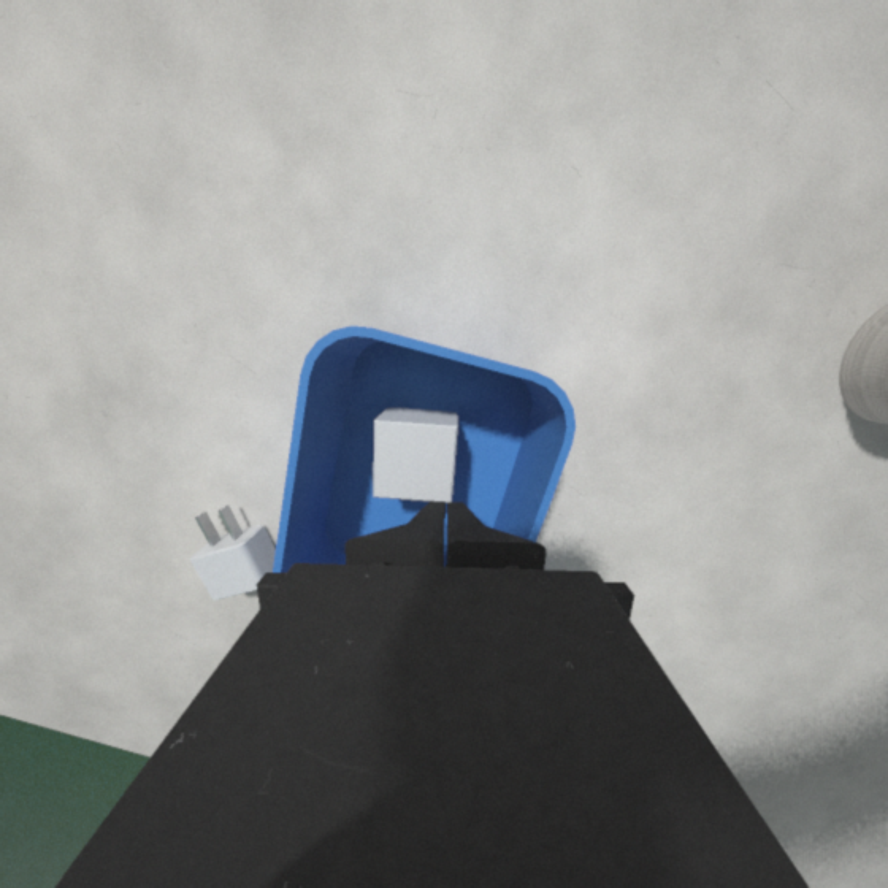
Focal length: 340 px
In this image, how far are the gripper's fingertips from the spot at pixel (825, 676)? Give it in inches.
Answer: approximately 10.0 inches
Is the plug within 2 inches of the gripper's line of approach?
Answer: no
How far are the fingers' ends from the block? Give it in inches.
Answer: approximately 1.2 inches
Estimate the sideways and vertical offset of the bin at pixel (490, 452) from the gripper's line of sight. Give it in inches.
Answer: 0.8 inches to the right; 0.7 inches up
